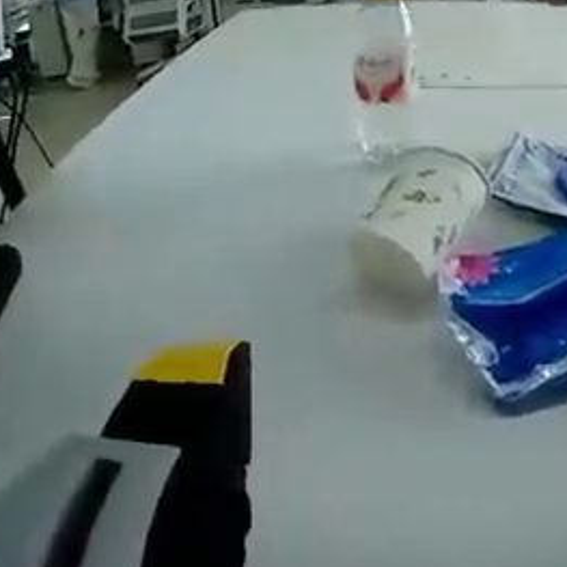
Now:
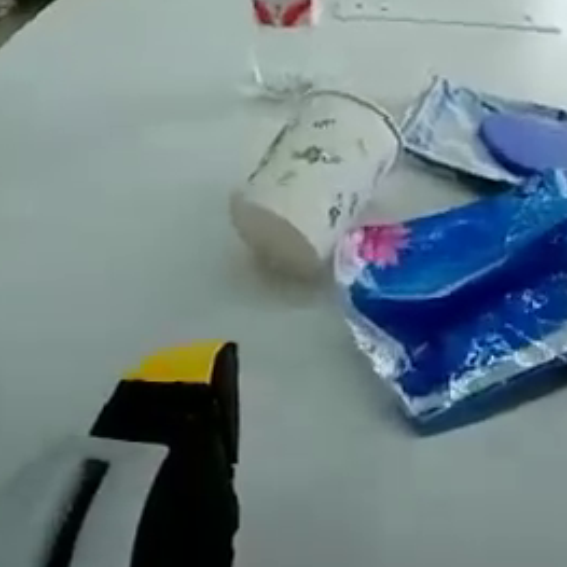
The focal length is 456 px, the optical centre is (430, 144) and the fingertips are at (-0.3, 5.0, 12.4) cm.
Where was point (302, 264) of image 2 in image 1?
[412, 283]
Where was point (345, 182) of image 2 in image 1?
[445, 218]
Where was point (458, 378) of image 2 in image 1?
[536, 368]
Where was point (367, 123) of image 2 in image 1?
[461, 172]
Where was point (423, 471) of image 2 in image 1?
[511, 442]
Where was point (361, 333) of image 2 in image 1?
[459, 332]
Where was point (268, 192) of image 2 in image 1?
[384, 224]
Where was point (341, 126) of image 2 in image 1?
[441, 174]
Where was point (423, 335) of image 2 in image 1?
[508, 336]
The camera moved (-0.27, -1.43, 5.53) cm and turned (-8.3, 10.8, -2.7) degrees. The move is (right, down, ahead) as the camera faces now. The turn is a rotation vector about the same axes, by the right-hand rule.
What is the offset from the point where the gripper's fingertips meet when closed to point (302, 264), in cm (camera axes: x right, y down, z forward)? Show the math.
Same point in image 1: (412, 283)
Lens distortion: small
Corrected for the turn = (412, 283) rotated by (8.3, -10.8, 2.7) degrees = (321, 213)
Parallax in y = 213 - 264 = -51 px
Pixels from centre = 213 - 144 = 69 px
Depth = (focal length · move down - pixels from centre · move ahead) / parallax = (456 · (-1.43) - 69 · 5.53) / (-51) = (-652.08 - 381.57) / (-51) = -1033.65 / (-51) = 20.3 cm
Right of the camera ≈ -5.9 cm
Down from the camera ≈ 5.6 cm
Offset = (right, down, depth) - fingertips = (-5.9, 5.6, 20.3) - (-0.3, 5.0, 12.4) = (-5.6, 0.6, 7.9) cm
Between the fingers? no
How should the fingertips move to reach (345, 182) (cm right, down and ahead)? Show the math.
Same point in image 1: (445, 218)
Lens distortion: small
Corrected for the turn = (445, 218) rotated by (8.3, -10.8, 2.7) degrees = (357, 150)
Parallax in y = 150 - 182 = -32 px
Pixels from centre = 150 - 144 = 6 px
Depth = (focal length · move down - pixels from centre · move ahead) / parallax = (456 · (-1.43) - 6 · 5.53) / (-32) = (-652.08 - 33.18) / (-32) = -685.26 / (-32) = 21.4 cm
Right of the camera = (x - centre x) · depth / focal length = (345 - 430) · 21.4 / 456 = -4.0 cm
Down from the camera = (y - centre y) · depth / focal length = (182 - 144) · 21.4 / 456 = 1.8 cm
Offset = (right, down, depth) - fingertips = (-4.0, 1.8, 21.4) - (-0.3, 5.0, 12.4) = (-3.7, -3.2, 9.0) cm
Between the fingers? no
